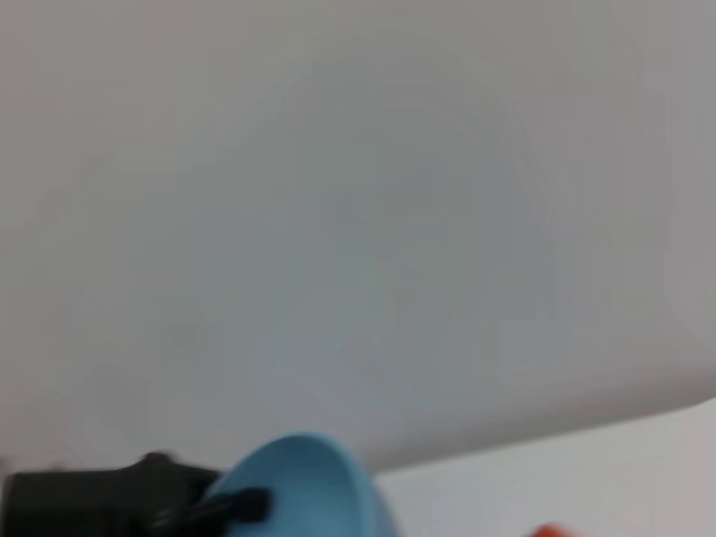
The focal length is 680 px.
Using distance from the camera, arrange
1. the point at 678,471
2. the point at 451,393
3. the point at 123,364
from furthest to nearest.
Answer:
the point at 123,364, the point at 451,393, the point at 678,471

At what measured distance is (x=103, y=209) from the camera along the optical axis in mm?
613

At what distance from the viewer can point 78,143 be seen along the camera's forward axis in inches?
22.78

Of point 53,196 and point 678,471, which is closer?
point 678,471

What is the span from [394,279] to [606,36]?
22.6 centimetres

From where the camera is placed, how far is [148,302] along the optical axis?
0.669 meters

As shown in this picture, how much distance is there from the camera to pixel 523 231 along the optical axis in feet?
1.464

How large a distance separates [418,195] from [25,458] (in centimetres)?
75.0

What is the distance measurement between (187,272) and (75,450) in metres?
0.392

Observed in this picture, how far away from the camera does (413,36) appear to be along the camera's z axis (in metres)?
0.404

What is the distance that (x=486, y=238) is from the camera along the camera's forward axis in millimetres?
461

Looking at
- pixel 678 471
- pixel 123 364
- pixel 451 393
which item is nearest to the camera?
pixel 678 471

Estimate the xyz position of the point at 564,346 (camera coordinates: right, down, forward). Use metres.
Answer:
(0.141, 0.054, 0.483)

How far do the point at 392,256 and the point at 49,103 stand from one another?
0.316 meters

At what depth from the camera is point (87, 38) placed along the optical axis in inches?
20.26

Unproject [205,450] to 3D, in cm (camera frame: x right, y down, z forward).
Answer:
(-17.7, 19.9, 75.3)

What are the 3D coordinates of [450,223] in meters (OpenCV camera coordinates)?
(0.058, -0.032, 0.466)

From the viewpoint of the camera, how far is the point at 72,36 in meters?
0.518

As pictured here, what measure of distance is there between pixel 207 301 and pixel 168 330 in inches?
3.18

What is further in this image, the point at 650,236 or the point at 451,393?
the point at 451,393

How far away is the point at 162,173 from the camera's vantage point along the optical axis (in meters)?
0.559

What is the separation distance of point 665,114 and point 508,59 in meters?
0.090

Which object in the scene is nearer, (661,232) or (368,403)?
(661,232)
